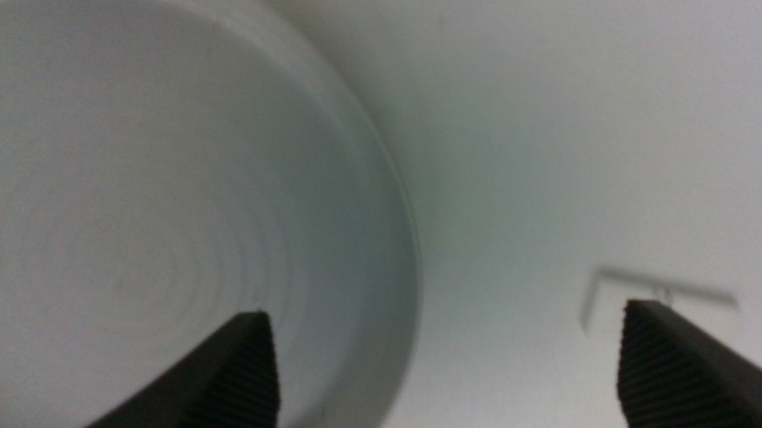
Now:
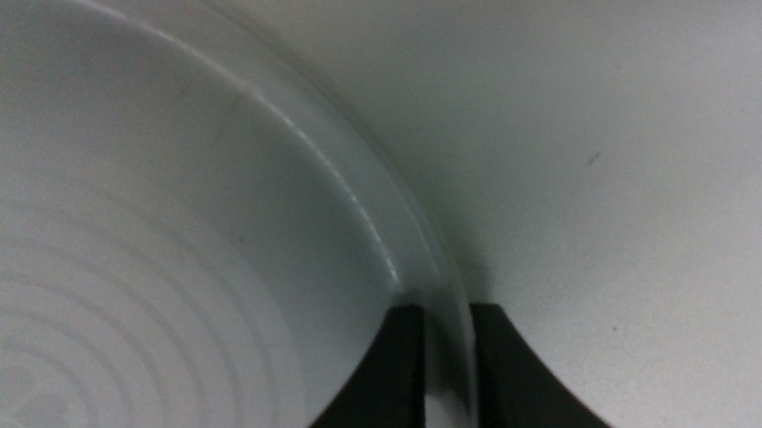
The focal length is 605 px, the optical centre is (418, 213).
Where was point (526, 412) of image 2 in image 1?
on the gripper
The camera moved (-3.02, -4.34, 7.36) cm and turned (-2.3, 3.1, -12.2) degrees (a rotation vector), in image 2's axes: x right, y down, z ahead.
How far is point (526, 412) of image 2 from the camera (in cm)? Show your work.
In image 1: it moves with the camera, so can't triangulate
Estimated depth ≈ 7.9 cm
